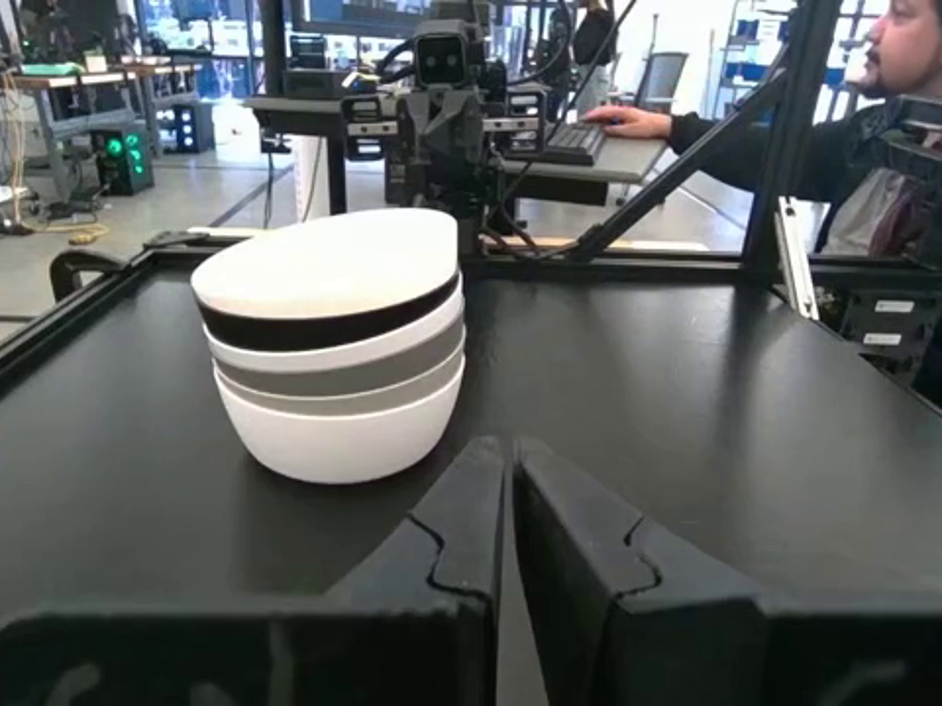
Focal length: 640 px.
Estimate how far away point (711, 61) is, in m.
4.750
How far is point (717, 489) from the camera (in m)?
0.402
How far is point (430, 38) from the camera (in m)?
0.551
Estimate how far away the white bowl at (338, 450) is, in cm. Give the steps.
Physical span ≈ 13.0 cm
Edges: (235, 429), (449, 417)
Span in the image = √((449 - 235)² + (429 - 417)²) = 214 px
Depth = focal length · physical span / span in the image = 640 · 13.0 / 214 = 38.9 cm
